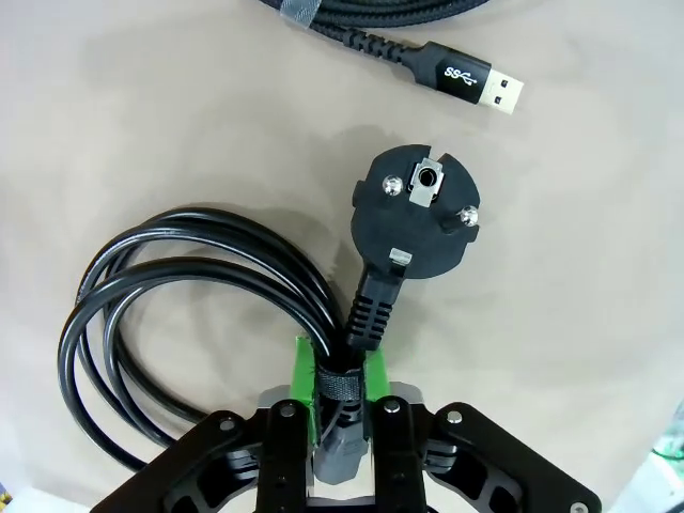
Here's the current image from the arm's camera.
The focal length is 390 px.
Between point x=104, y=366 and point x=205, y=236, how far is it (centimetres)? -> approx. 10.5 cm
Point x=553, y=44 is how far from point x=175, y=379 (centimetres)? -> approx. 21.5 cm
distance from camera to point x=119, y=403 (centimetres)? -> approx. 16.8 cm
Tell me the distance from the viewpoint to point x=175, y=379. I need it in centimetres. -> approx. 16.9 cm
